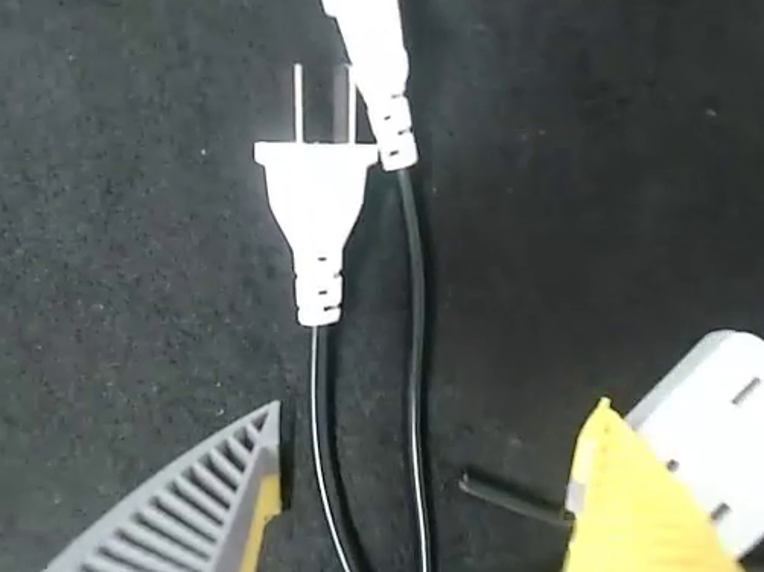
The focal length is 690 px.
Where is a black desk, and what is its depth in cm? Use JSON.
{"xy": [35, 190], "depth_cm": 15.0}
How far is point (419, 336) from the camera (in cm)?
14.8
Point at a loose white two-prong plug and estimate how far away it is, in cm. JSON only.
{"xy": [311, 203], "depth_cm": 13.6}
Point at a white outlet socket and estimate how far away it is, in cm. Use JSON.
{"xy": [743, 416], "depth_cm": 13.2}
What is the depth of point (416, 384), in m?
0.149
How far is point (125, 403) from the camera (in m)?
0.154
